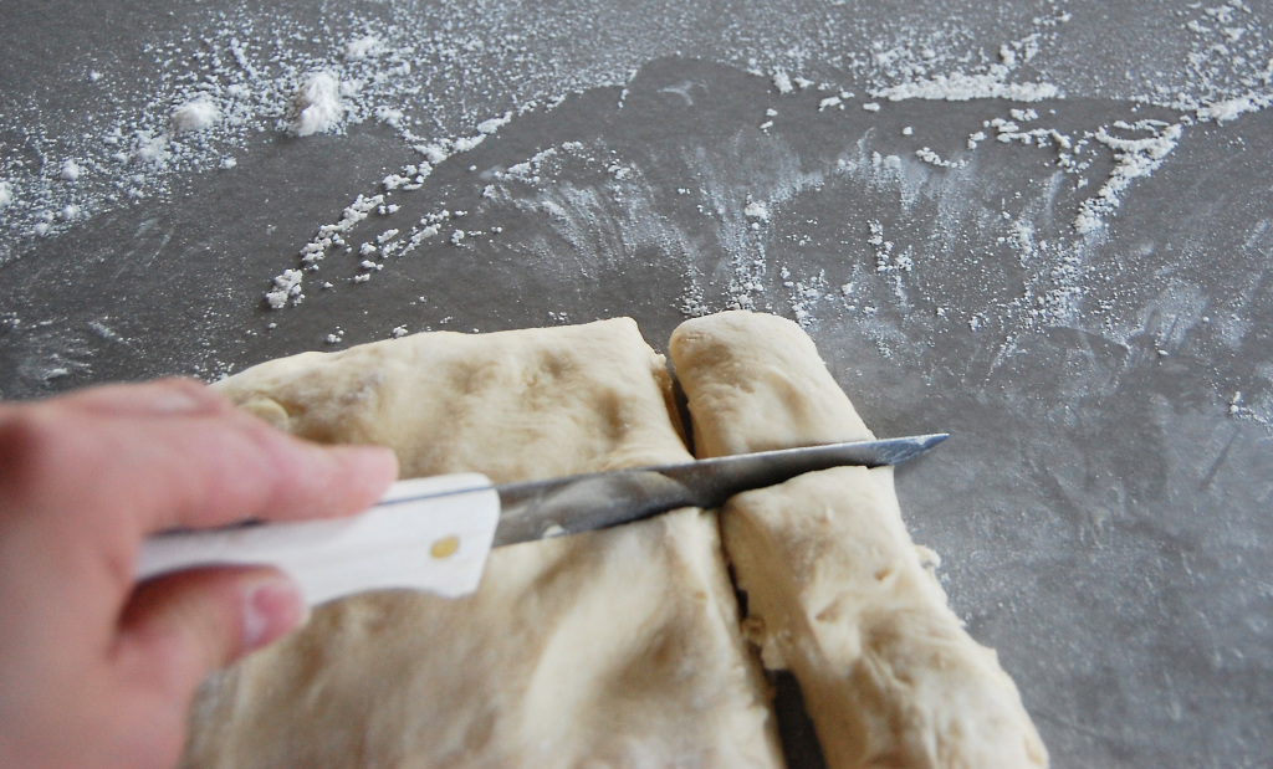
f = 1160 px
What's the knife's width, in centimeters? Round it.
2 centimetres
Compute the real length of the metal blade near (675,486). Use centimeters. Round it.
12 centimetres
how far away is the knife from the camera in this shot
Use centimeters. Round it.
24 centimetres
